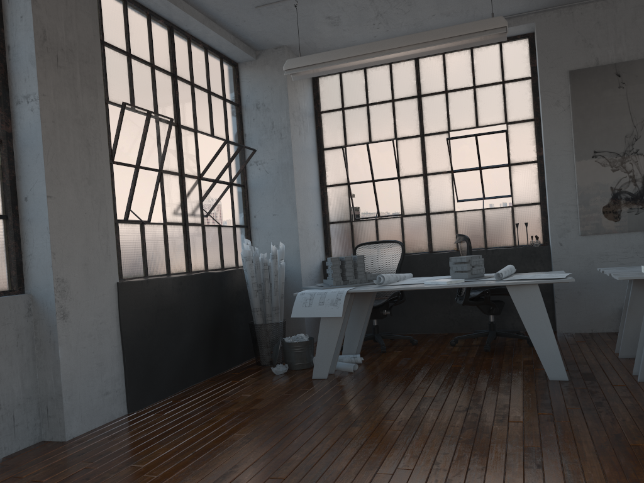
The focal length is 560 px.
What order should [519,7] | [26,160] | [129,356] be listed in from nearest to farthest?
1. [26,160]
2. [129,356]
3. [519,7]

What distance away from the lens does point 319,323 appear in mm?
6442

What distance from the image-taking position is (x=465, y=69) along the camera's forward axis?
621 centimetres

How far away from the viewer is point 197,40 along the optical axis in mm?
5421

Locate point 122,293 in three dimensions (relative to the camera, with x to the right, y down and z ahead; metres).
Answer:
(-1.37, 0.25, 3.82)

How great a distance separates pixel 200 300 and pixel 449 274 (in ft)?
9.33

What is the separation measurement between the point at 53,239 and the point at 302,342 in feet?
7.36

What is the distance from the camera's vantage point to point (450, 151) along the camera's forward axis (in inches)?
240

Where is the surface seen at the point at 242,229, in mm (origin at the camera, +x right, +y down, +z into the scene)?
(-871, -298, 6107)

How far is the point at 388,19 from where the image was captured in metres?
5.54

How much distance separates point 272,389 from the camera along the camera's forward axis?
4203 mm

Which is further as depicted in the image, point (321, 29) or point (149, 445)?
point (321, 29)

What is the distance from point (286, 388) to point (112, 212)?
70.2 inches

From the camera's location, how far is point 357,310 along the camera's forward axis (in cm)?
511

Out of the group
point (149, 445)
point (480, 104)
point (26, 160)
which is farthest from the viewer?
point (480, 104)

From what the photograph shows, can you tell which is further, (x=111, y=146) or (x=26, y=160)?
(x=111, y=146)

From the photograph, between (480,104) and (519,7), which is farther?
(480,104)

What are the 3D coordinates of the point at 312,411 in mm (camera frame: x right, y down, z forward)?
(-58, 981, 3538)

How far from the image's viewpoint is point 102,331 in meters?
3.64

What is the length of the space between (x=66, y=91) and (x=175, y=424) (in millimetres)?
2189

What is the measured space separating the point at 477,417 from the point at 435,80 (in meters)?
4.31

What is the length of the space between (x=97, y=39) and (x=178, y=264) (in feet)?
6.39

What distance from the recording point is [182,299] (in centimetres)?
449
